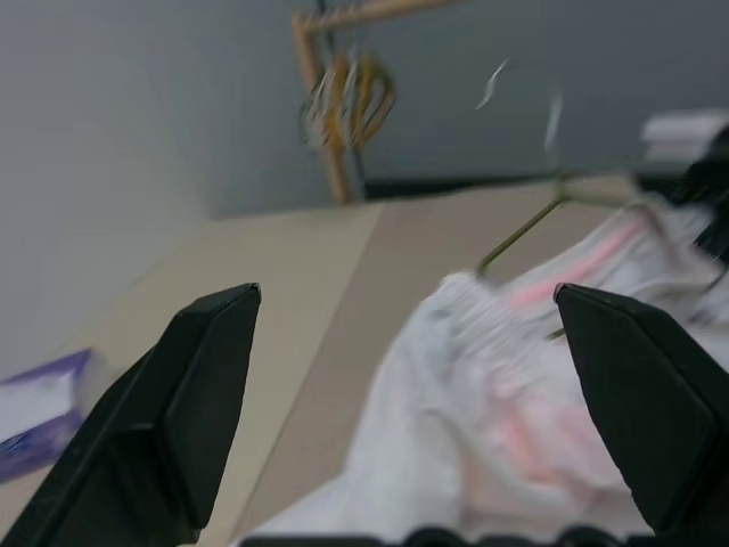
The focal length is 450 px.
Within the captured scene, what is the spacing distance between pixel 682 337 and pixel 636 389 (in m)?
0.012

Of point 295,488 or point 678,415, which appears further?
point 295,488

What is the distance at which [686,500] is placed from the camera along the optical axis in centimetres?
6.5

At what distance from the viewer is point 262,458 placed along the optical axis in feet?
1.190

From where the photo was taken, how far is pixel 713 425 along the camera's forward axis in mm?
60

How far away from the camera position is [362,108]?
2.461 feet

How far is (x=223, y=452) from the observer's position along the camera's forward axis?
7.8 centimetres

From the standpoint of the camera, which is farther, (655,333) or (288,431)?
(288,431)

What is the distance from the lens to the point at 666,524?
0.068 meters

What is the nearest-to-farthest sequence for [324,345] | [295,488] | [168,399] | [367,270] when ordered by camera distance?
[168,399], [295,488], [324,345], [367,270]

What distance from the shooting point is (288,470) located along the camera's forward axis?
0.345m

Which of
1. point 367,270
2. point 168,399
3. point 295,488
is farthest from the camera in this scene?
point 367,270

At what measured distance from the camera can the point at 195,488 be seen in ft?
0.222

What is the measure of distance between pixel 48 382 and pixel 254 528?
269 millimetres

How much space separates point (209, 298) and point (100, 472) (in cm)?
3.7

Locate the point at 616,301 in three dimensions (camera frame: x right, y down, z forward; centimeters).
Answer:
(5.0, 0.6, 8.7)

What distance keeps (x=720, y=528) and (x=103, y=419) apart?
87 millimetres

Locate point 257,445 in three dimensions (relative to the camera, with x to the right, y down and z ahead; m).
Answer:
(-0.088, 0.145, 0.377)

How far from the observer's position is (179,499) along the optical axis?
2.63 inches

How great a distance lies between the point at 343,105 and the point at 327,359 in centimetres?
41.0

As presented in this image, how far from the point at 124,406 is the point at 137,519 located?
0.052ft

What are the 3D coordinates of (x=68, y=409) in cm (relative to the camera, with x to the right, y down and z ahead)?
(-26.0, 12.1, 39.2)

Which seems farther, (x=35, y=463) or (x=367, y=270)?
(x=367, y=270)
